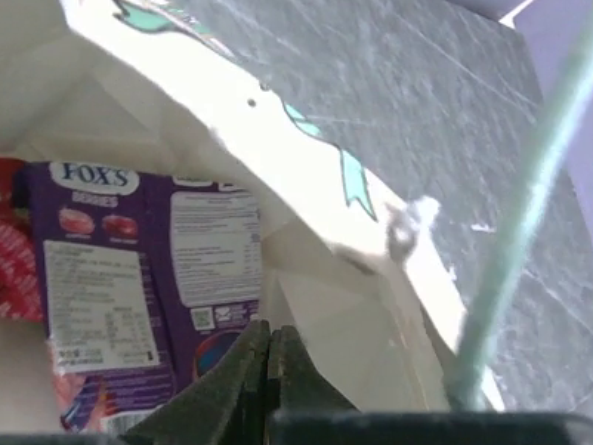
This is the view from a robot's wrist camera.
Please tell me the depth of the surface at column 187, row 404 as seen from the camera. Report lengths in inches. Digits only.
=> 3.5
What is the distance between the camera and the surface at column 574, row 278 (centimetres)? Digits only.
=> 61.6
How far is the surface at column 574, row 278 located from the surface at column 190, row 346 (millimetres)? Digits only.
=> 476
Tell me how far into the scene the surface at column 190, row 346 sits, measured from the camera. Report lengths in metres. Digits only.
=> 0.296
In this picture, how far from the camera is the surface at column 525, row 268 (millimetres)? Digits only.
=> 569
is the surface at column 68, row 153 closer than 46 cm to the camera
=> yes
